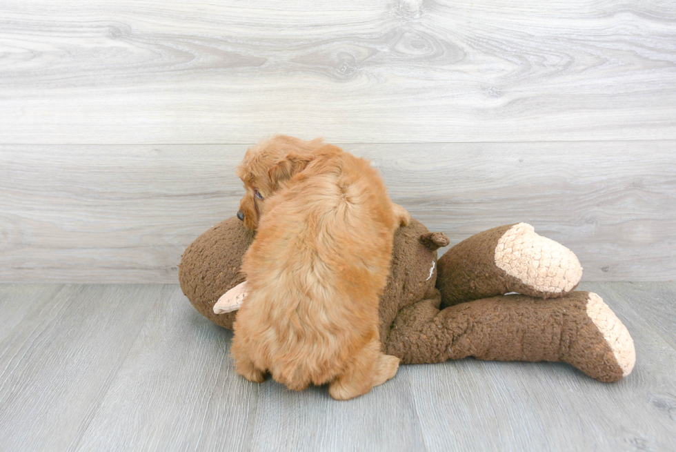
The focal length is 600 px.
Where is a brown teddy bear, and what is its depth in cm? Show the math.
Location: (458, 292)
Endpoints: (182, 261), (623, 327)
Span in pixels = sqrt((623 - 182)^2 + (327 - 261)^2) = 446 px
True span: about 49.0 cm
Distance = focal length * true span / span in pixels = 600 * 49.0 / 446 = 65.9 cm
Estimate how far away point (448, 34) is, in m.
0.752
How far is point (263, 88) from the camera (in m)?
0.771
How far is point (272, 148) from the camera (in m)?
0.626
